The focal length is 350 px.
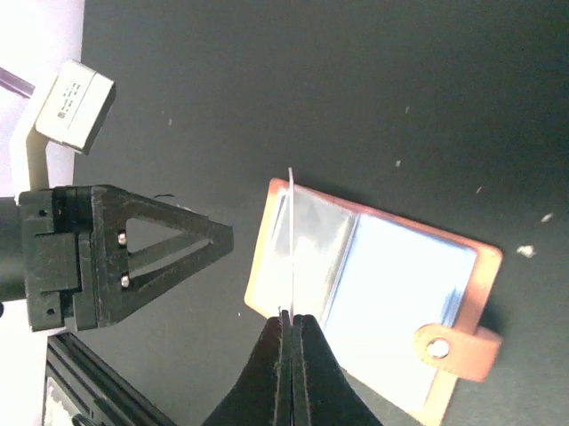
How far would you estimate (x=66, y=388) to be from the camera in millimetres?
535

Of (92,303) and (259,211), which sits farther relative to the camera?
(259,211)

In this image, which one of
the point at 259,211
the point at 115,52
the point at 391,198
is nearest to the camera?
the point at 391,198

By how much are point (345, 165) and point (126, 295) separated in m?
0.150

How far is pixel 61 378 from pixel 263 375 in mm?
651

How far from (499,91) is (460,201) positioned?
0.058 meters

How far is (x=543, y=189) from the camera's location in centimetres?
16.0

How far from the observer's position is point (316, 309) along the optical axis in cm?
22.9

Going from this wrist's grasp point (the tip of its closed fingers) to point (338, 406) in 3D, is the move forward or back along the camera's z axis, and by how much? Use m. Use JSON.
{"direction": "back", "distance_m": 0.044}

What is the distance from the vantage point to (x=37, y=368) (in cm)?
60.8

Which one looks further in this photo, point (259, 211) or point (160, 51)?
point (160, 51)

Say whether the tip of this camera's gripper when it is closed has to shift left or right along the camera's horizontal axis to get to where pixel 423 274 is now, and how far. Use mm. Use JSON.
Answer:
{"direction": "right", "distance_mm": 74}

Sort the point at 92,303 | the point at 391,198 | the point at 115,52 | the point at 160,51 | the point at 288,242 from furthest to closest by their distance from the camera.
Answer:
the point at 115,52
the point at 160,51
the point at 288,242
the point at 391,198
the point at 92,303

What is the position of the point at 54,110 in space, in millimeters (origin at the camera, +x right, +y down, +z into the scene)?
(-114, -52, 173)

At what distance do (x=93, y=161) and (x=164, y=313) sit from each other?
0.269 m

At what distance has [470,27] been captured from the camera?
0.182 metres

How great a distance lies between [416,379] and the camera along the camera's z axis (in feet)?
0.614

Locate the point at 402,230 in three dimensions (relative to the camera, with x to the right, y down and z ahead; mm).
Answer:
(68, 9, 195)

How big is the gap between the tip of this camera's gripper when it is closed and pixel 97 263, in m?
0.112

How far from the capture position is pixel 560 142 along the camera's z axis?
0.513 feet

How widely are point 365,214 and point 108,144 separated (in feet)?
1.290

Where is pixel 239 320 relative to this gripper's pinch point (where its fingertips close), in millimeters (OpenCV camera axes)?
(-37, 56, 195)

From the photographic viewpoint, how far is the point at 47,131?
0.173 m

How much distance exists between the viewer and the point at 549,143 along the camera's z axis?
159 millimetres

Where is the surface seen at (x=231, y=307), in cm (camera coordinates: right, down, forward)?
(-4.2, 8.0, 29.8)

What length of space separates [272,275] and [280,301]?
0.020 m

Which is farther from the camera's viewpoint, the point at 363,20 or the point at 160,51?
the point at 160,51
